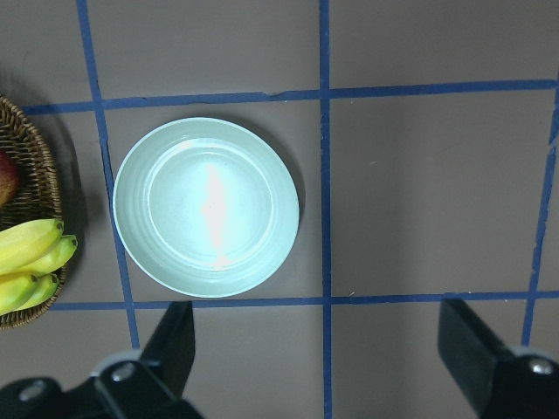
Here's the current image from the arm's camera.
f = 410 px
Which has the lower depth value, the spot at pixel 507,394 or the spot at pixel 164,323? spot at pixel 507,394
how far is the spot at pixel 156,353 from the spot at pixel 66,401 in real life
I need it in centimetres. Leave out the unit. 2.3
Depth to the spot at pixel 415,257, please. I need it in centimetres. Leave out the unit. 46.8
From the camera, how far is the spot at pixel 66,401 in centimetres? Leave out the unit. 9.7
